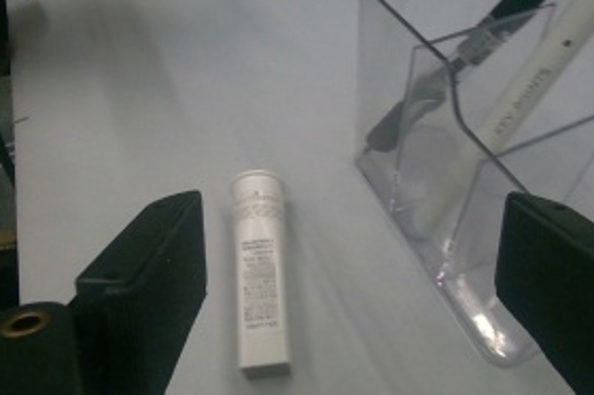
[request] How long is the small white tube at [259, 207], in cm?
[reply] 8.9 centimeters
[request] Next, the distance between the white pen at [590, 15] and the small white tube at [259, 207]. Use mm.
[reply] 139 millimeters
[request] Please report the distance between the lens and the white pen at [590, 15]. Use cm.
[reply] 14.4 centimeters
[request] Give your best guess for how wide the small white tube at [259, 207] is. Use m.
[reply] 0.019 meters
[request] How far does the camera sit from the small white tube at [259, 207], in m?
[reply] 0.204 meters
